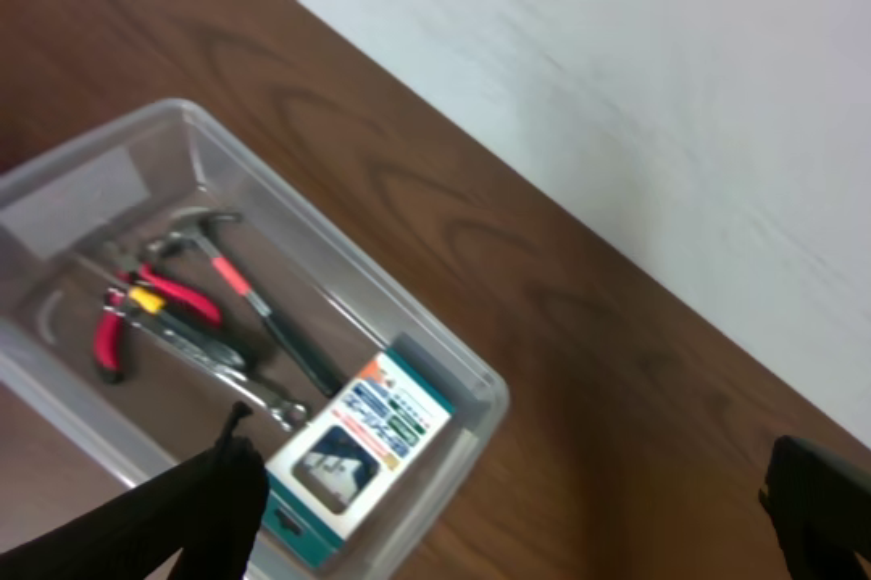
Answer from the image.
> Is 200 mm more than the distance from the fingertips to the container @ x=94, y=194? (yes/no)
No
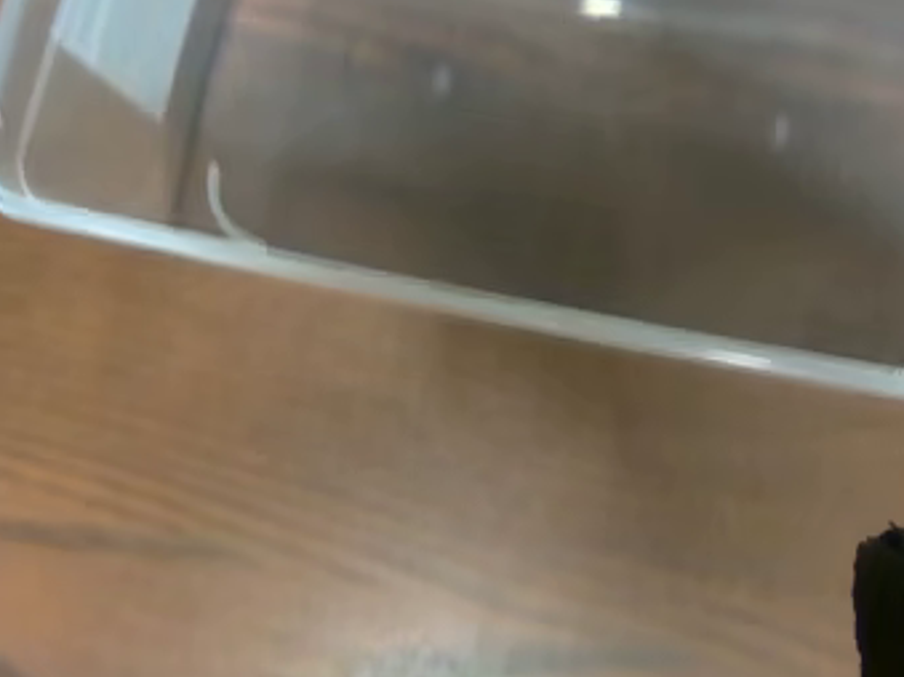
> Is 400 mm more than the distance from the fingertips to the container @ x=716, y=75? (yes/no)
Yes
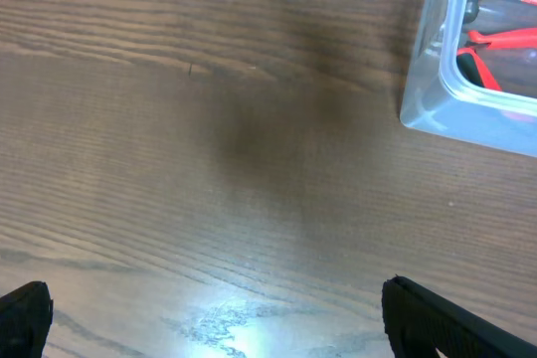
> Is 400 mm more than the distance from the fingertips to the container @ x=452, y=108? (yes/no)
Yes
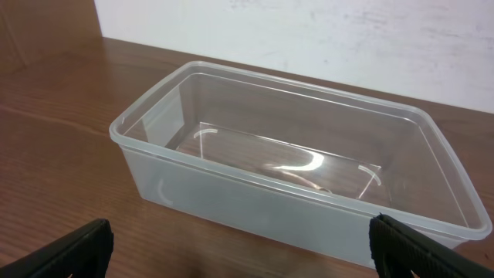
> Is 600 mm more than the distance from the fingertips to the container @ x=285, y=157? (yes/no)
Yes
